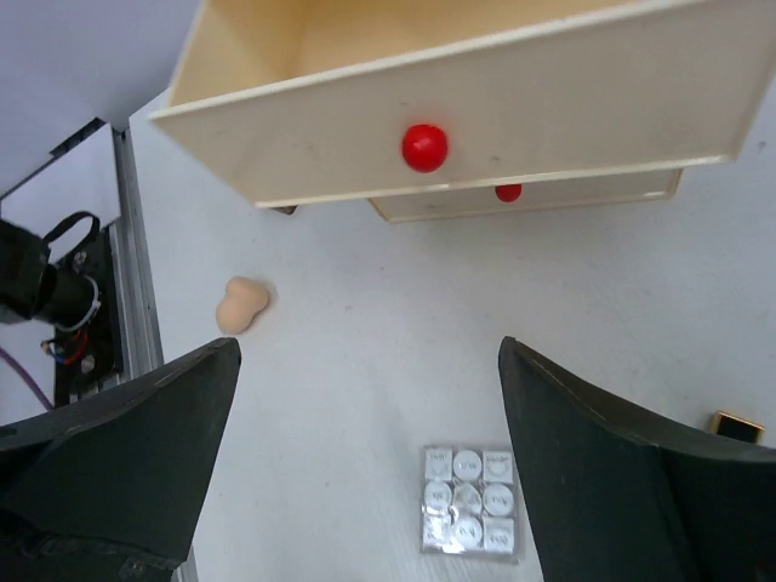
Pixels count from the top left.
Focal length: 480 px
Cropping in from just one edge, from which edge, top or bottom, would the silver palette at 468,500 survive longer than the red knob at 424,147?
top

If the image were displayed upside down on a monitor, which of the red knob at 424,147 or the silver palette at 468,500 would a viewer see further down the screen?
the red knob

